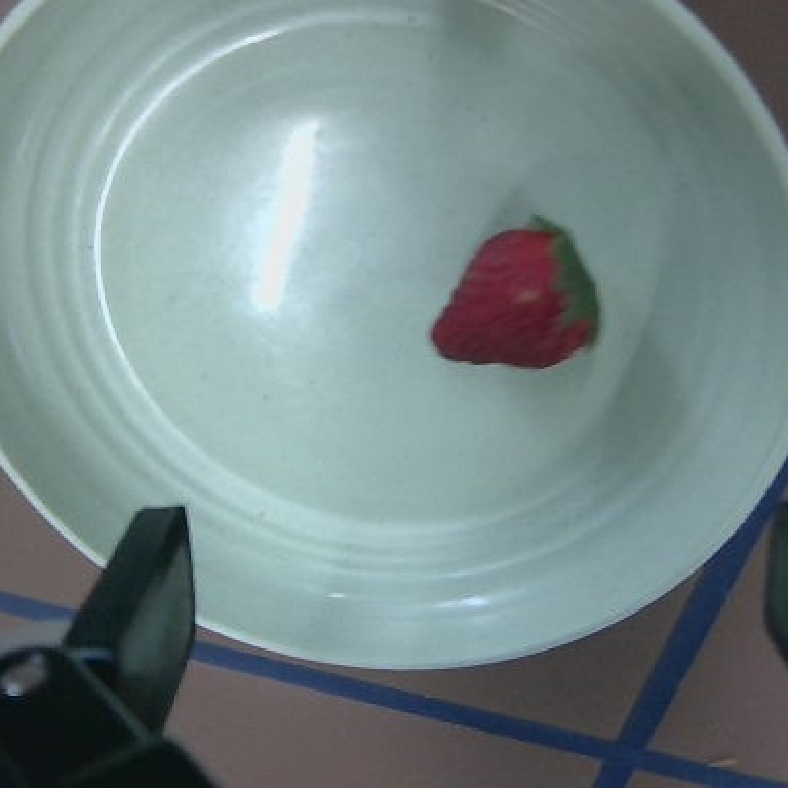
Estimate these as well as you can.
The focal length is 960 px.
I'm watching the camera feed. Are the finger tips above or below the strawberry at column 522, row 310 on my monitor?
below
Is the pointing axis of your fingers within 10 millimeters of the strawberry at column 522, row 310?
no
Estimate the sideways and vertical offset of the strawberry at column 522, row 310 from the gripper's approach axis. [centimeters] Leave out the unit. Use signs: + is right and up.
(1.4, 2.0)
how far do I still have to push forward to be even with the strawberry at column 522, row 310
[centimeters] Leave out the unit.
7.1
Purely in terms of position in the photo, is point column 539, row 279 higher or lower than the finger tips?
higher
